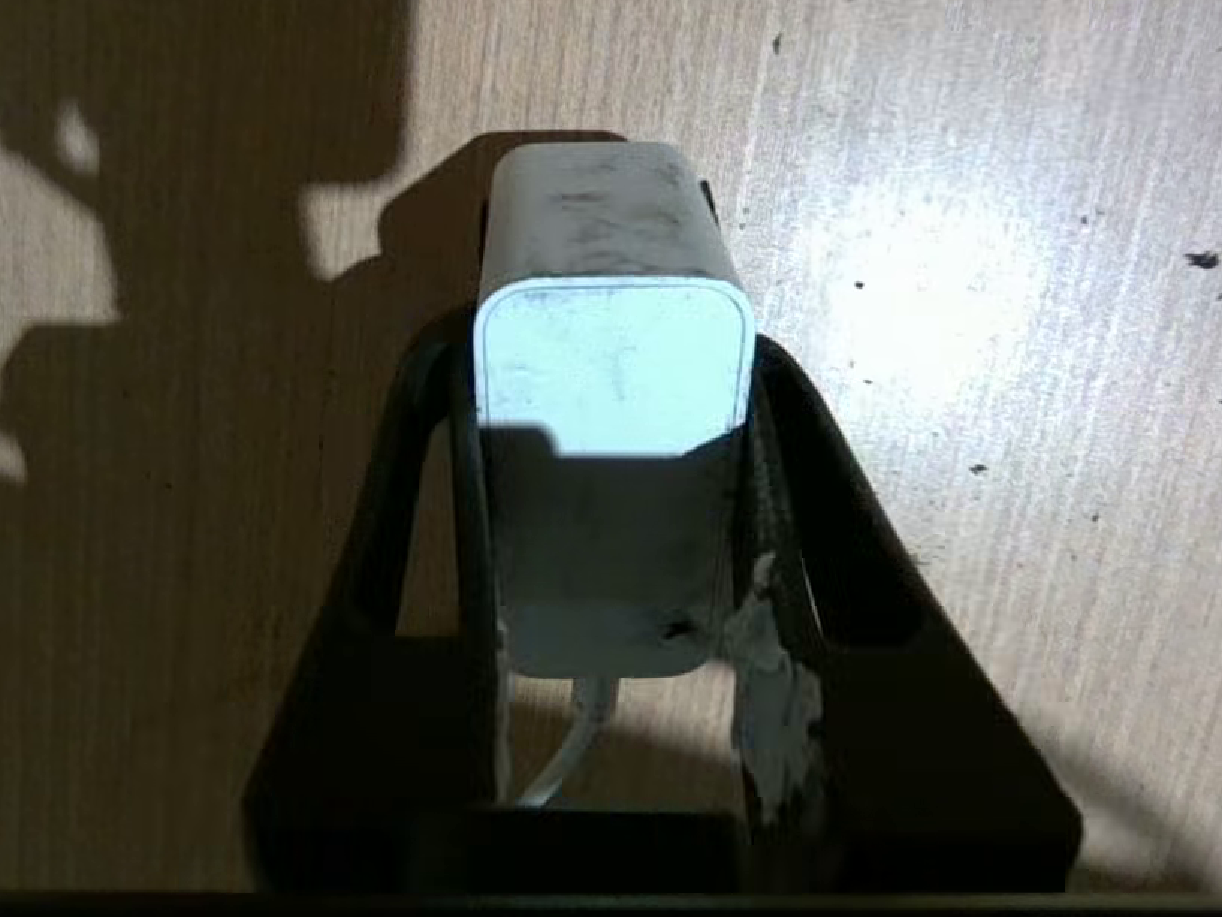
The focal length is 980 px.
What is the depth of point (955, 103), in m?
0.139
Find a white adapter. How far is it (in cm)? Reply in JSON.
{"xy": [616, 313], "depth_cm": 10.3}
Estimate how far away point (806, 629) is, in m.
0.085
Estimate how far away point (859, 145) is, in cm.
14.1
